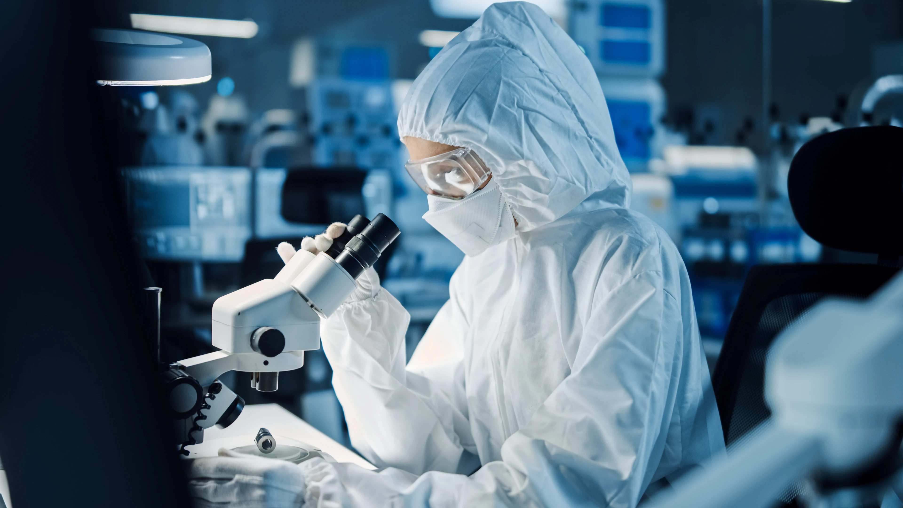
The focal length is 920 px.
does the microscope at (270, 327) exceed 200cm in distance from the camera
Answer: no
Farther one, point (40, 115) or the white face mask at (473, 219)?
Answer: The white face mask at (473, 219) sits farther back.
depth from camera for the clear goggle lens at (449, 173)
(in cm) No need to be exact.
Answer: Roughly 109cm from the viewpoint.
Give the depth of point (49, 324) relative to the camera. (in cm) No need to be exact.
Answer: The depth is 52cm.
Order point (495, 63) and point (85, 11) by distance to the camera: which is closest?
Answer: Point (85, 11), it seems.
